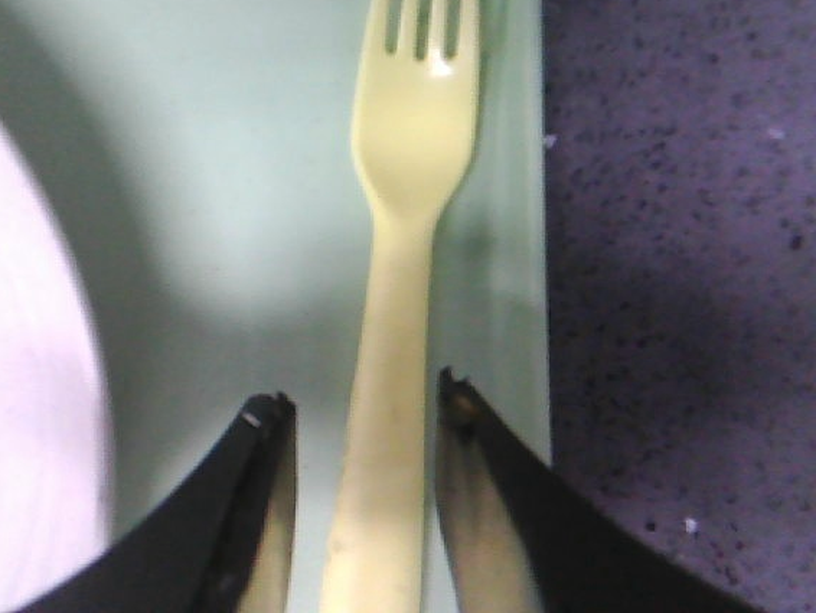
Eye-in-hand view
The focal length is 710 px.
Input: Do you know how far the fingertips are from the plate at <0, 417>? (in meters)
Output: 0.088 meters
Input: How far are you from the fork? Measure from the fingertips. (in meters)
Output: 0.067 meters
